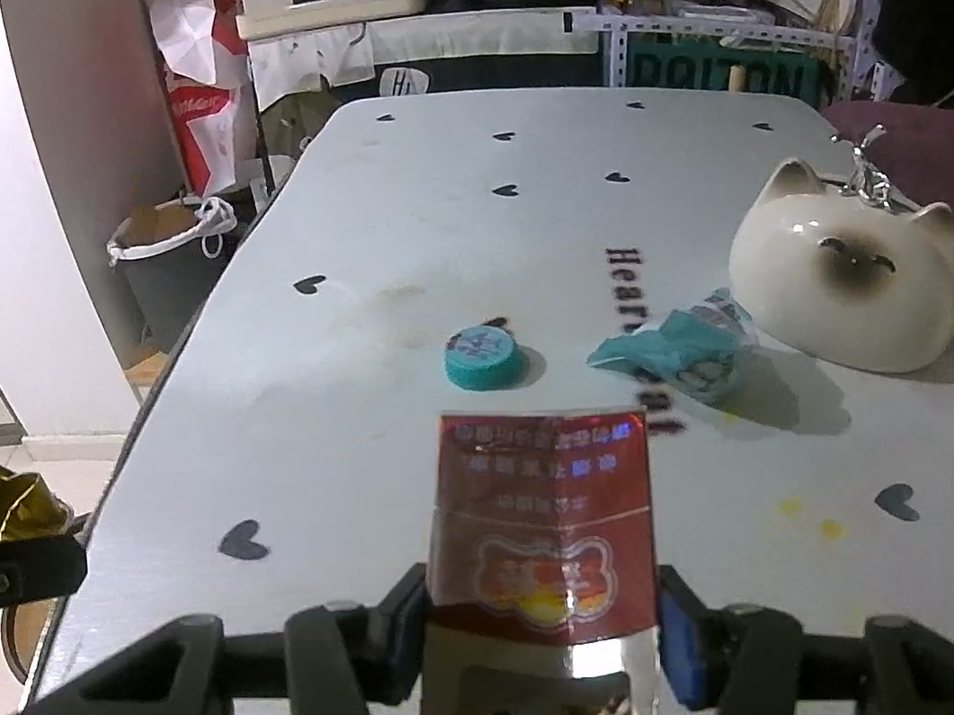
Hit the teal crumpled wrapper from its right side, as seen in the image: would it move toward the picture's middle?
yes
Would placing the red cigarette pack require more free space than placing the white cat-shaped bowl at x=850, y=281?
no
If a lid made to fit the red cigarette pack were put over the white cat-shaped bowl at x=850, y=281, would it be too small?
yes
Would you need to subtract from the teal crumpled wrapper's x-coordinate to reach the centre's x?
yes
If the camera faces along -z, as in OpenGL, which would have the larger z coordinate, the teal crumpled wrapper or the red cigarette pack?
the red cigarette pack
